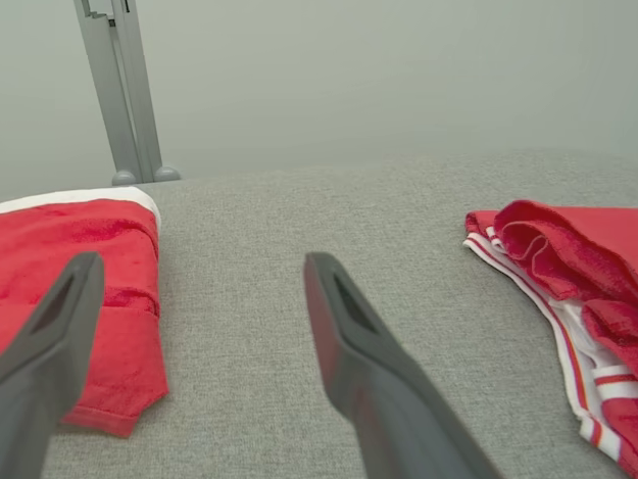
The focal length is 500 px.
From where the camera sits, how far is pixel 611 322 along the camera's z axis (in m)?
0.284

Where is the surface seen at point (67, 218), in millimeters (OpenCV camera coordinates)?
(-158, -13, 297)

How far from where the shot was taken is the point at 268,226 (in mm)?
388

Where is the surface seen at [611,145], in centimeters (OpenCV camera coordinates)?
(41.1, -13.7, 84.3)

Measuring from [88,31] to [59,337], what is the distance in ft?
2.184

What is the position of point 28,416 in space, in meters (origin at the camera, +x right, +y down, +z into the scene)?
(-0.041, 0.026, 0.065)

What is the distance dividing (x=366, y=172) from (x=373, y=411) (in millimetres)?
413

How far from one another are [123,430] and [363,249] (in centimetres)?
20.1

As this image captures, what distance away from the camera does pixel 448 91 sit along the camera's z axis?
752 mm

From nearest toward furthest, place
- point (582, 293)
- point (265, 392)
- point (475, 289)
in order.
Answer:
1. point (265, 392)
2. point (582, 293)
3. point (475, 289)

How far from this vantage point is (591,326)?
29.2 centimetres

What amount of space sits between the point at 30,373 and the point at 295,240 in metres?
0.304

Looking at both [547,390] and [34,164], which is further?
[34,164]

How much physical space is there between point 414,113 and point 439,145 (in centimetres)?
6.5

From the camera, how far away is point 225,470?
229mm

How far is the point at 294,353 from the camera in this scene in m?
0.284

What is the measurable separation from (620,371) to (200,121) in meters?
0.585

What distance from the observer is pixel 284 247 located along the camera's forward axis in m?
0.364

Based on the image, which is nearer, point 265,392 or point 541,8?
point 265,392

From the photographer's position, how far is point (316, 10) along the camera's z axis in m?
0.657

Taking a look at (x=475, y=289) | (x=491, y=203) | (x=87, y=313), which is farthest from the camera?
(x=491, y=203)

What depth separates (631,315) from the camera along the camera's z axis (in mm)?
280

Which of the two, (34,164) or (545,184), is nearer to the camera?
(545,184)
